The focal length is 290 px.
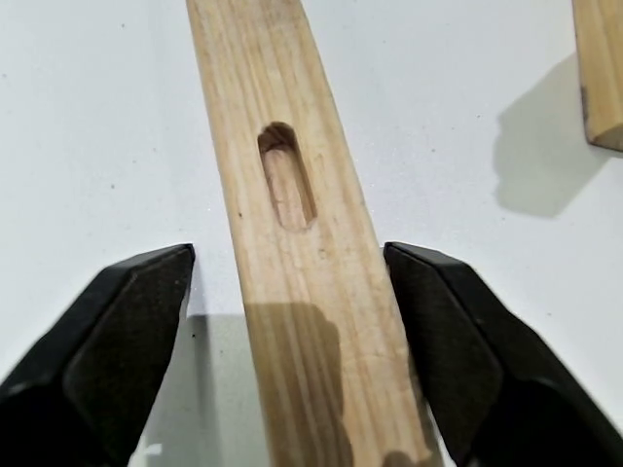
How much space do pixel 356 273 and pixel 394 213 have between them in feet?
0.122

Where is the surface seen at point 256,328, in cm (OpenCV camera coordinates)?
(-1.1, 2.1, 7.0)

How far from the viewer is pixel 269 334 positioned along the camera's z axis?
0.069 m

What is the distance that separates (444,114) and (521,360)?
0.302 feet

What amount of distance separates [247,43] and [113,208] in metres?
0.068

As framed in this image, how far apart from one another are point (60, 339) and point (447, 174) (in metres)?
0.115

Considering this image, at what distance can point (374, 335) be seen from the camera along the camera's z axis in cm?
7.0

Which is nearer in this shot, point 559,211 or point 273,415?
point 273,415

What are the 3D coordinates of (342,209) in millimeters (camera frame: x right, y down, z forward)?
(10, -8, 77)

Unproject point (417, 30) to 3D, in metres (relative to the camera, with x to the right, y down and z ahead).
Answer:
(0.045, -0.084, 0.117)

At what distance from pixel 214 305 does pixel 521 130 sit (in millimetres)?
126

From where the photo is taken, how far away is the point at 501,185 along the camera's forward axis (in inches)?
4.12

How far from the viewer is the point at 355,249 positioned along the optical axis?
74 millimetres

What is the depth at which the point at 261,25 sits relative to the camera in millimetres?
89

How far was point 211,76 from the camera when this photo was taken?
0.086 meters

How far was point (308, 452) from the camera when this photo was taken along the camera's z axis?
6.3 cm

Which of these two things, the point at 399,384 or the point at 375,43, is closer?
the point at 399,384

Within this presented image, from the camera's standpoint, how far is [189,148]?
0.338 feet

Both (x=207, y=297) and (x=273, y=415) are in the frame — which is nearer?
(x=273, y=415)

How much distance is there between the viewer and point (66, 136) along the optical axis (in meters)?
0.102

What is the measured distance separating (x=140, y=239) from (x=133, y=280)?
0.036 m
